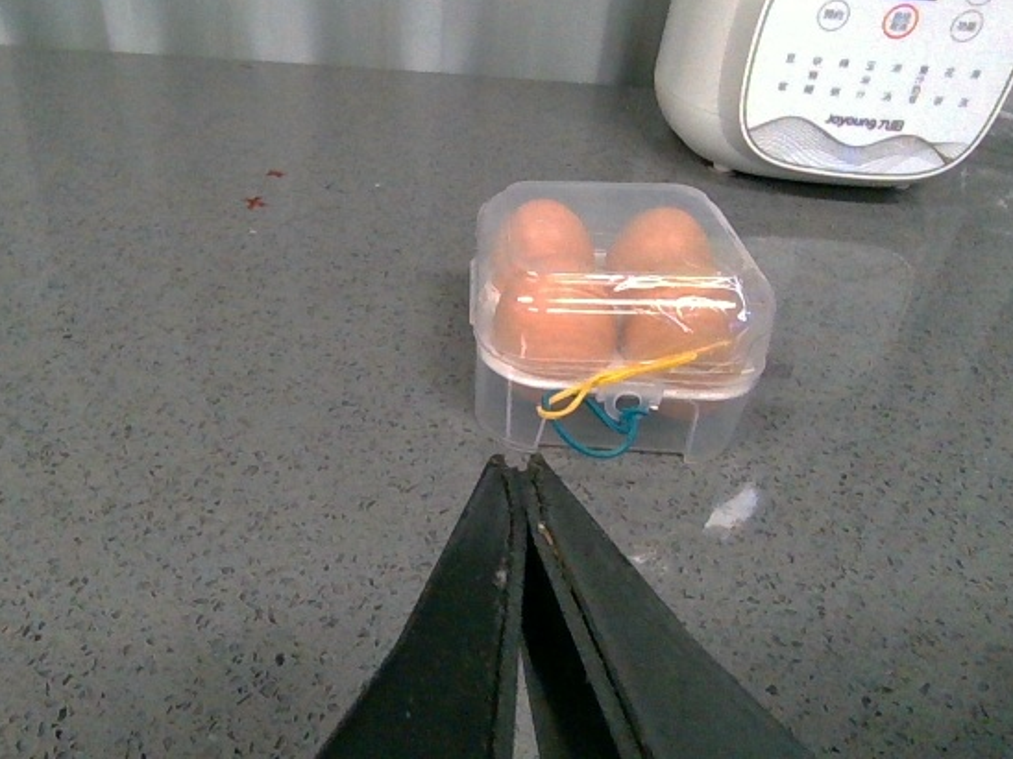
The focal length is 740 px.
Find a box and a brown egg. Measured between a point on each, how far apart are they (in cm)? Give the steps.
Box: pixel (622, 301), depth ≈ 24.0 cm
Brown egg: pixel (553, 320), depth ≈ 24.1 cm
Offset across the image ≈ 2.3 cm
Depth offset = 24.1 − 24.0 = 0.1 cm
Total distance = √(offset across the image² + depth offset²) = √(2.3² + 0.1²) = 2.3 cm
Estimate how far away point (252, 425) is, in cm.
26.3
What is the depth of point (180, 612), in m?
0.20
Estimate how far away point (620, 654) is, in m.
0.07
